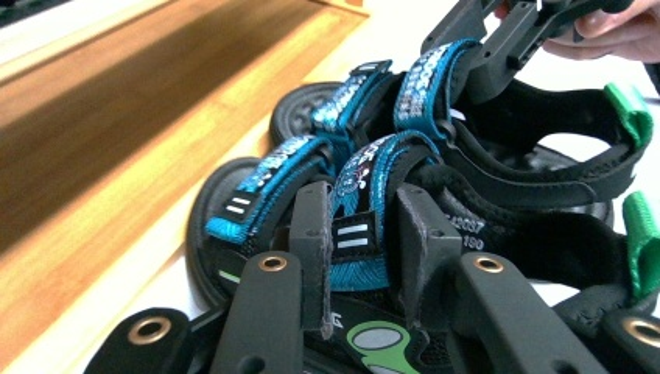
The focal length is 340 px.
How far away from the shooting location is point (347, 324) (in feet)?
0.293

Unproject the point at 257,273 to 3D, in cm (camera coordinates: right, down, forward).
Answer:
(-1.4, 1.6, 6.5)

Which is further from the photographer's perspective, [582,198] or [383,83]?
[383,83]

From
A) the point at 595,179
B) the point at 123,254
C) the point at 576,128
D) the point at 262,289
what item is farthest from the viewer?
the point at 123,254

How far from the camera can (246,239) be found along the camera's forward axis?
0.111m

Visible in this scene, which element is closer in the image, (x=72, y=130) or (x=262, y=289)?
(x=262, y=289)

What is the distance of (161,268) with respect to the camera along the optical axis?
16.9 centimetres

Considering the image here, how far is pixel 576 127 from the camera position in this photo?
139mm

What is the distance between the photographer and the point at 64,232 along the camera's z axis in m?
0.179

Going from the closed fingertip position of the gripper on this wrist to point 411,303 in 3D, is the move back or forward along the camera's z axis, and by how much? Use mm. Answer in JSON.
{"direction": "back", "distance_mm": 38}

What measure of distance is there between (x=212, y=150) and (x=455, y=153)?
0.523 ft

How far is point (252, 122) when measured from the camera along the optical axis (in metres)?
0.238

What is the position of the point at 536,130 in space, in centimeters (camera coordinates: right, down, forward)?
(9.7, -2.7, 15.9)

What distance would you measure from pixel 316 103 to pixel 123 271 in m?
0.139

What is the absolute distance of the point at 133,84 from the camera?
259 millimetres

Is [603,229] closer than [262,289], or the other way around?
[262,289]

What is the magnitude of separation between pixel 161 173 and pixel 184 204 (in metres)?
0.031

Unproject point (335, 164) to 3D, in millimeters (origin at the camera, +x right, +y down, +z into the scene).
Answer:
(2, -10, 146)

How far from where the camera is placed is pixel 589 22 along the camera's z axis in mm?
145

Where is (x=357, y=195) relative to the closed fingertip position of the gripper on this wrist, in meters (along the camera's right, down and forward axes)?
(-0.002, -0.005, -0.024)

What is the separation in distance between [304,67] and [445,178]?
209mm

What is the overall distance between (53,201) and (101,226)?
37mm

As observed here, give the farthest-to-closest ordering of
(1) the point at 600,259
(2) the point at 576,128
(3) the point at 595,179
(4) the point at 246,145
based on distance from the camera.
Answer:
(4) the point at 246,145, (2) the point at 576,128, (3) the point at 595,179, (1) the point at 600,259

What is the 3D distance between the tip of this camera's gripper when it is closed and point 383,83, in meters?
0.066

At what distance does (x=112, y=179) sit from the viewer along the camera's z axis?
20.2 cm

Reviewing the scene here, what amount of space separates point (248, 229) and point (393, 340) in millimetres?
56

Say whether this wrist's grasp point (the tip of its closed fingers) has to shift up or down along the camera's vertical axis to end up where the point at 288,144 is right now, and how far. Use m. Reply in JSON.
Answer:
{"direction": "up", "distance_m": 0.025}
